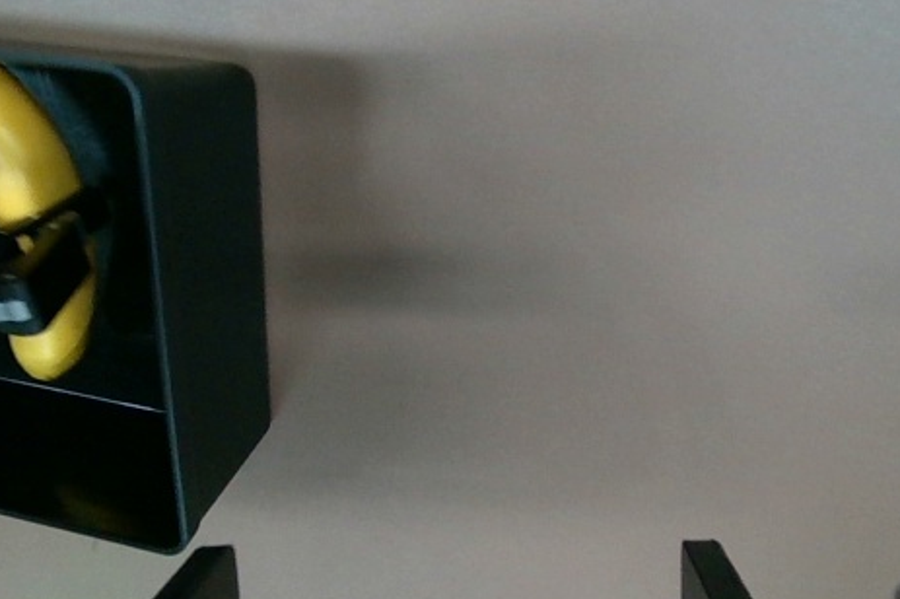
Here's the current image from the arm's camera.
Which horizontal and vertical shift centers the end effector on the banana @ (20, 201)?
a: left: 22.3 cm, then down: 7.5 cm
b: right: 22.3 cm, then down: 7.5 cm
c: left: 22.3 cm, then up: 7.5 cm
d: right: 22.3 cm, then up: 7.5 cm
c
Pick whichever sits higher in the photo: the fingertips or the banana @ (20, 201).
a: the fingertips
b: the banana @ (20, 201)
b
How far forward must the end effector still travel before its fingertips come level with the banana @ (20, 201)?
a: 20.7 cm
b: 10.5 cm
a
